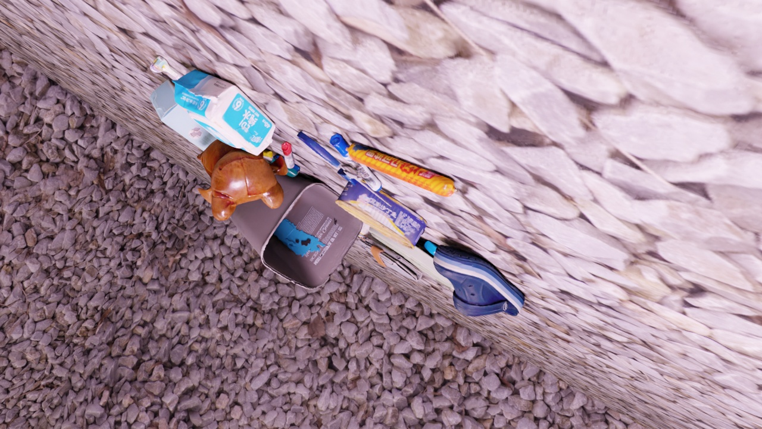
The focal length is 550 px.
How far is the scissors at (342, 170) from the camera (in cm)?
76.6
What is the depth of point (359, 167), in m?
0.726
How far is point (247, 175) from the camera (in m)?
0.826
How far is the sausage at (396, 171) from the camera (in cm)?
63.1
